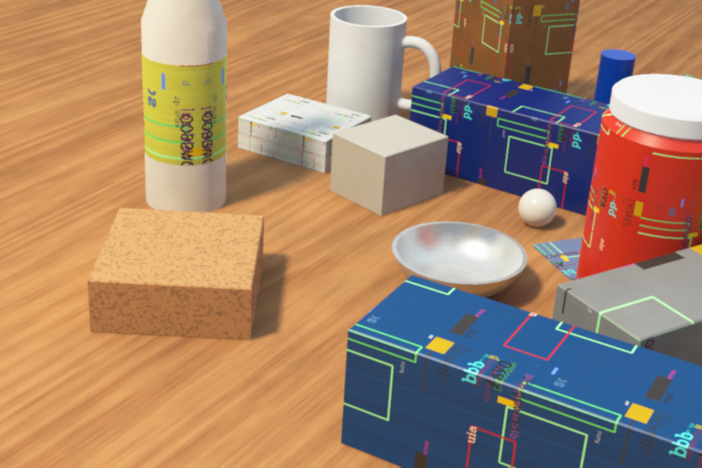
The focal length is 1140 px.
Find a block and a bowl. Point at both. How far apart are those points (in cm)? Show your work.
Block: at (388, 164), depth ≈ 84.0 cm
Bowl: at (460, 256), depth ≈ 79.2 cm
Offset across the image ≈ 8.2 cm
Depth offset = 84.0 − 79.2 = 4.8 cm
Total distance = √(offset across the image² + depth offset²) = √(8.2² + 4.8²) = 9.5 cm
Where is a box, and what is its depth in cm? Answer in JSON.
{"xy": [296, 130], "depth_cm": 92.6}
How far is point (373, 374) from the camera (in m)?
0.58
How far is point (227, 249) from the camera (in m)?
0.72
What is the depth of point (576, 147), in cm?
86.1
